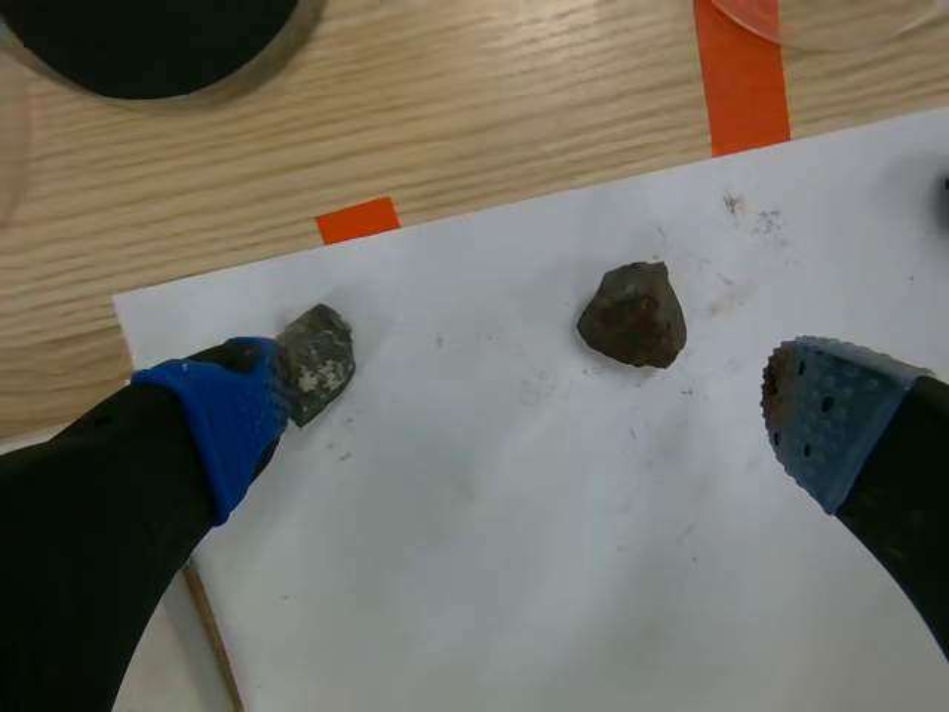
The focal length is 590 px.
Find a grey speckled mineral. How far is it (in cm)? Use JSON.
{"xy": [315, 361], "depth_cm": 13.5}
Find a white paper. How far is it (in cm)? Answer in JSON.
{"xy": [593, 564], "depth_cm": 16.6}
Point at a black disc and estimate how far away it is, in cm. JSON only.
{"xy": [141, 36], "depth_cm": 13.4}
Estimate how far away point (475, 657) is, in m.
0.171
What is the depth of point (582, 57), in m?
0.143
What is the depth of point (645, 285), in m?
0.131
